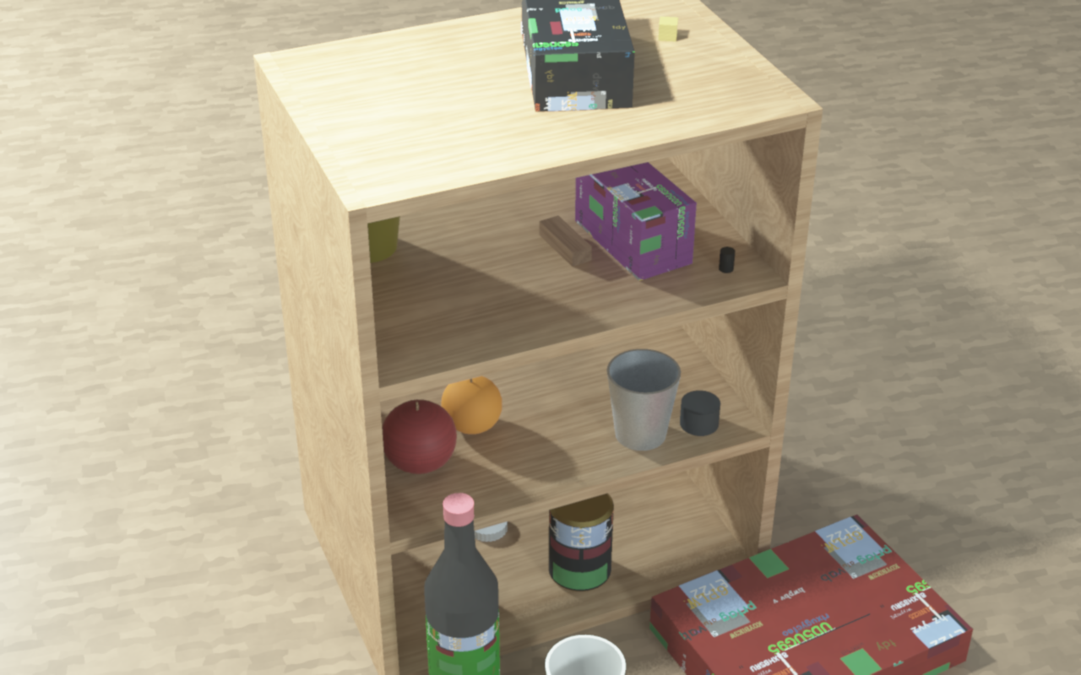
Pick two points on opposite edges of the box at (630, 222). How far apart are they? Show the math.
Real size ≈ 9.8 cm
Endpoints: (606, 249), (670, 181)
Size in the image = √((670 − 606)² + (249 − 181)²) = 93 px
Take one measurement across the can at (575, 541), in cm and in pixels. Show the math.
Real size ≈ 7.1 cm
Endpoints: (549, 541), (612, 542)
Size in the image = √((612 − 549)² + (542 − 541)²) = 63 px
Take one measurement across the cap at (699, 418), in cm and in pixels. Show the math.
Real size ≈ 5.1 cm
Endpoints: (698, 435), (701, 391)
Size in the image = √((701 − 698)² + (435 − 391)²) = 44 px
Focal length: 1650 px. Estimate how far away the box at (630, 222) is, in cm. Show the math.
Depth = focal length × real size / size in the image = 1650 × 9.8 / 93 = 173.9 cm
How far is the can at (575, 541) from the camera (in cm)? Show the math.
Depth = focal length × real size / size in the image = 1650 × 7.1 / 63 = 186.0 cm
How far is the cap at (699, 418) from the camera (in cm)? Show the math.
Depth = focal length × real size / size in the image = 1650 × 5.1 / 44 = 191.2 cm
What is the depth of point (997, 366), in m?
2.282
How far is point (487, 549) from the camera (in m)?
1.966
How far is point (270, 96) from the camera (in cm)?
163.7
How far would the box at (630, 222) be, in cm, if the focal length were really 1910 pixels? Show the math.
Depth = focal length × real size / size in the image = 1910 × 9.8 / 93 = 201.3 cm
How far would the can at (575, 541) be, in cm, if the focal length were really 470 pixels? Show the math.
Depth = focal length × real size / size in the image = 470 × 7.1 / 63 = 53.0 cm
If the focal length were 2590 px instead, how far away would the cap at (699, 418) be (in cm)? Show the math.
Depth = focal length × real size / size in the image = 2590 × 5.1 / 44 = 300.2 cm
